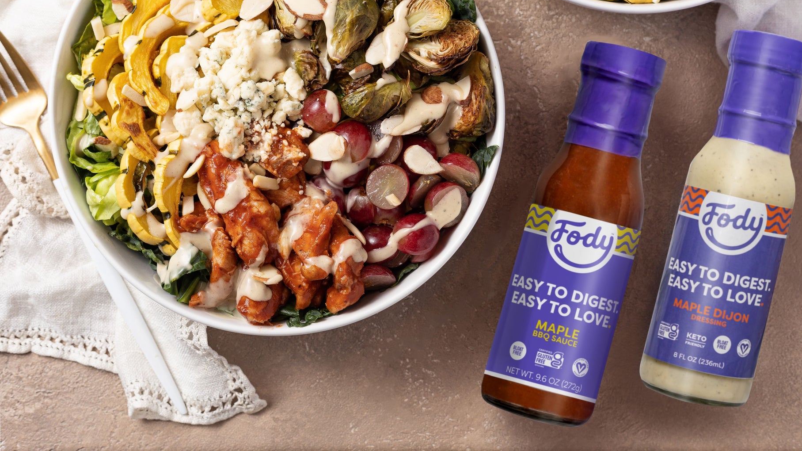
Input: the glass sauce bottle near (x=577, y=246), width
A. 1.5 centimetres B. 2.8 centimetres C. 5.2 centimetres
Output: C
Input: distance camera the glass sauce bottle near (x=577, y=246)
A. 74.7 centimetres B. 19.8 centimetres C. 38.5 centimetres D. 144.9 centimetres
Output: C
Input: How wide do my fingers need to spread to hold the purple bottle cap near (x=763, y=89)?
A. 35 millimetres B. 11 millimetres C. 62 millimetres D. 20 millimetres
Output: A
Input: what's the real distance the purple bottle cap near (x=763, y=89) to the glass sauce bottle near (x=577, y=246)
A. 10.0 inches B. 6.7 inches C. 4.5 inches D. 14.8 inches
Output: C
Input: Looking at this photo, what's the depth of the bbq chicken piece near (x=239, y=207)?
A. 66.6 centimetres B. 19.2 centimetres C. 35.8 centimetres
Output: C
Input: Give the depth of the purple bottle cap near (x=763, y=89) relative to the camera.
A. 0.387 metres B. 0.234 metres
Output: A
